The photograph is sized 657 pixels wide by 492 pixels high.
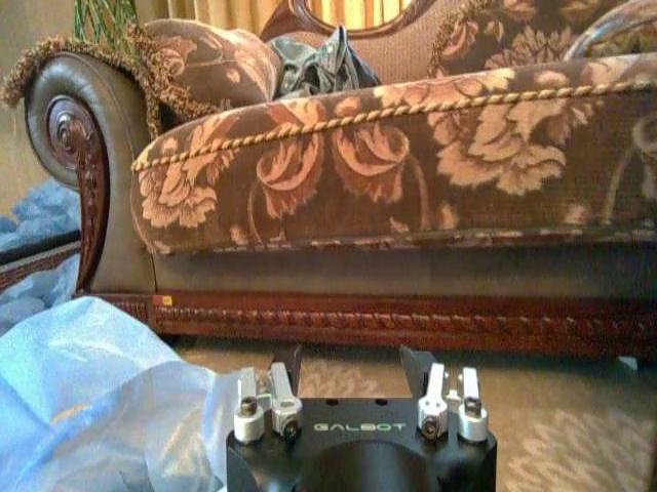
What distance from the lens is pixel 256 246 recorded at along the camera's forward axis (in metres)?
0.662

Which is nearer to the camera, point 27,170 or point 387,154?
point 387,154

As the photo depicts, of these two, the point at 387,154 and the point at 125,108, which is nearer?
the point at 387,154

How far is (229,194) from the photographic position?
0.653m

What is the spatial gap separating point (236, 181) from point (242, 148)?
50 millimetres

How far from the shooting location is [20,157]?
6.187ft

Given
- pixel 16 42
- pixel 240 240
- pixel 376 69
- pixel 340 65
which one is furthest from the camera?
pixel 16 42

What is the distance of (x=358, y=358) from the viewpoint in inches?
32.83

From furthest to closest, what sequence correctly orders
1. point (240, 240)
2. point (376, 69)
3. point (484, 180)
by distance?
point (376, 69), point (240, 240), point (484, 180)

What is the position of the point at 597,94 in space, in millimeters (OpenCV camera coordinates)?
(399, -178, 496)

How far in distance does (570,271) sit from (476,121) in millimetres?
293

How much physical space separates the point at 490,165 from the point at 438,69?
27.12 inches

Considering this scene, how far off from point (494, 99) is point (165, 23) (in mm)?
769

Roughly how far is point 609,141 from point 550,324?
0.269 meters

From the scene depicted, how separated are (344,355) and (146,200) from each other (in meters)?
0.527

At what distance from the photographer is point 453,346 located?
67.8 cm

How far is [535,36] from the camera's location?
1024 mm

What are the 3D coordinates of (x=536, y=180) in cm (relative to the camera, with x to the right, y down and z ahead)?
(31.7, -8.4, 51.5)

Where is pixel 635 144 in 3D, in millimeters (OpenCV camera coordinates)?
(444, -120, 484)

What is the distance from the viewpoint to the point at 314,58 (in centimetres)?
112.8

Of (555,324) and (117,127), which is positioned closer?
(555,324)

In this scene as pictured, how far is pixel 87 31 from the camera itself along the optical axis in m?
1.567

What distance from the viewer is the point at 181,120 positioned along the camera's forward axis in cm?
79.5
